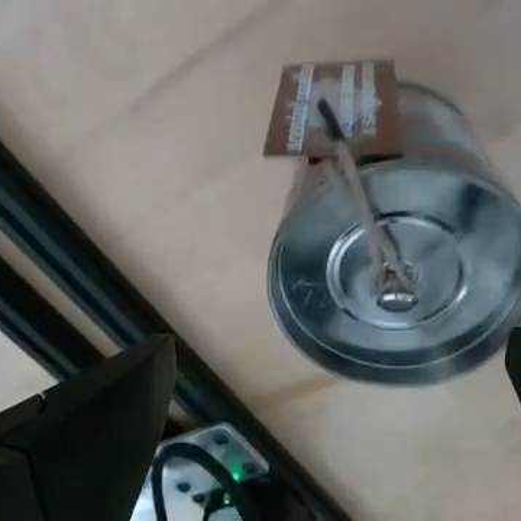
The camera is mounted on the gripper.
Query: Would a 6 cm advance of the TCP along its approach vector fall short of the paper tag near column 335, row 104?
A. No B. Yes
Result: A
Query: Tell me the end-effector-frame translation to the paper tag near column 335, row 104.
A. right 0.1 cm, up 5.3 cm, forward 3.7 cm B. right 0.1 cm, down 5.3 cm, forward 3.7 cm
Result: A
